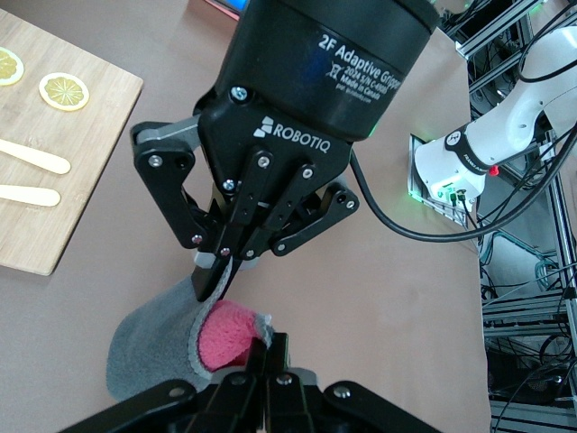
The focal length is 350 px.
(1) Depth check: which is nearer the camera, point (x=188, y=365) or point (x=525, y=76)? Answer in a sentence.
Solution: That would be point (x=188, y=365).
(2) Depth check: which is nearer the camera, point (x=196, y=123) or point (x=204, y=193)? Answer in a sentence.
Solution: That would be point (x=196, y=123).
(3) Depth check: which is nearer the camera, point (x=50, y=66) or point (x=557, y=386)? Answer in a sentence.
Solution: That would be point (x=50, y=66).
